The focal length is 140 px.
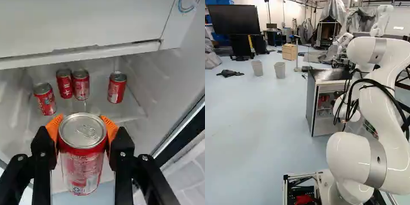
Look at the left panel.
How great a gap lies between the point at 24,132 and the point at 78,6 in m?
0.356

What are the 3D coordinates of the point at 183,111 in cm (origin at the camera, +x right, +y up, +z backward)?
(17.7, -1.9, -32.7)

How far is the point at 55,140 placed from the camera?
0.140 m

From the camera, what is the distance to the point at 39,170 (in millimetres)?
107

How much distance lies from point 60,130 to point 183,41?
0.954ft

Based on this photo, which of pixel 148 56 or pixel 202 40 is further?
pixel 148 56

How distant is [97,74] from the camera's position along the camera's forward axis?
619 mm

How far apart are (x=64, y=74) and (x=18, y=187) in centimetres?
37.2

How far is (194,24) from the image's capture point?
0.845 ft

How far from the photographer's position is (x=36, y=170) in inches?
4.17

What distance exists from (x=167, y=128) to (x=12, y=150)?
39.7 cm

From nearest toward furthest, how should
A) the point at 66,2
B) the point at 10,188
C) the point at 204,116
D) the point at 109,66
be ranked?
1. the point at 10,188
2. the point at 66,2
3. the point at 204,116
4. the point at 109,66

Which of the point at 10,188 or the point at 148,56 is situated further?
the point at 148,56

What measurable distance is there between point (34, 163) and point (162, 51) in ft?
1.167

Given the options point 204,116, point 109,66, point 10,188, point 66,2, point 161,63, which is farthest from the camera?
point 109,66

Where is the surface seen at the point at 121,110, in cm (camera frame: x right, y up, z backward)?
(6.7, -3.0, -51.2)

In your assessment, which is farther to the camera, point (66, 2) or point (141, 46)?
point (141, 46)

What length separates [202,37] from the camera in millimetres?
251

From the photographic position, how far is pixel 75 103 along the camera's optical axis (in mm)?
515

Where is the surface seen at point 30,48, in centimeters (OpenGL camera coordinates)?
(-11.8, 8.8, -20.4)

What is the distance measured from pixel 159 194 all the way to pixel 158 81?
12.67 inches

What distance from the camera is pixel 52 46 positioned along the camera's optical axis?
0.706ft

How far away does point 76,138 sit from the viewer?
14.8 centimetres
